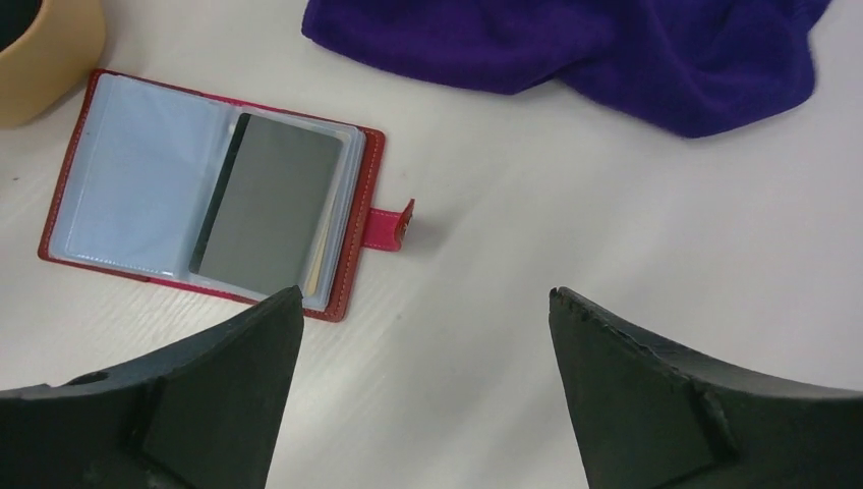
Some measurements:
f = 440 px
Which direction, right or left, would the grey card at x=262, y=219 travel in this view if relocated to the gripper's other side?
Right.
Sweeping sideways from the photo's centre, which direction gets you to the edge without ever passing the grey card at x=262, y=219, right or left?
Right.
